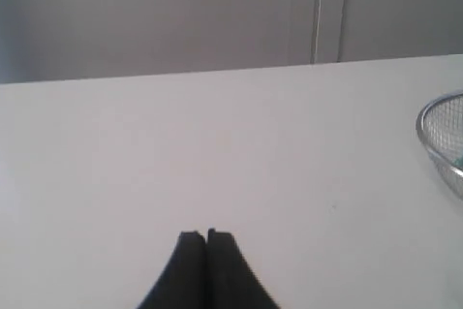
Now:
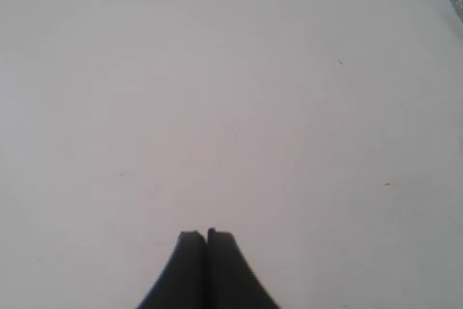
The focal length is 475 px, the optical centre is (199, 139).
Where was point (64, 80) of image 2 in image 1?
[79, 206]
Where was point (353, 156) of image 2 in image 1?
[346, 307]
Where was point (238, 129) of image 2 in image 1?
hidden
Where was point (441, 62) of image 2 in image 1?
[424, 216]
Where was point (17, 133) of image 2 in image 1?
[33, 258]
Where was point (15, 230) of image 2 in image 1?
out of view
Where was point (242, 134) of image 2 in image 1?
hidden
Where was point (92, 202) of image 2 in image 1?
out of view
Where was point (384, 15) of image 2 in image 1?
[372, 164]
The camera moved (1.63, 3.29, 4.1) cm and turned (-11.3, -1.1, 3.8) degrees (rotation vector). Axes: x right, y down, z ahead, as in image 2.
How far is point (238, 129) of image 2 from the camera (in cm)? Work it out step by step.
In image 1: hidden, so can't triangulate
Estimated depth ≈ 35.8 cm
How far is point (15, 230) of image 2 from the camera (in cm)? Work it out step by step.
In image 1: out of view, so can't triangulate
Estimated depth ≈ 30.8 cm
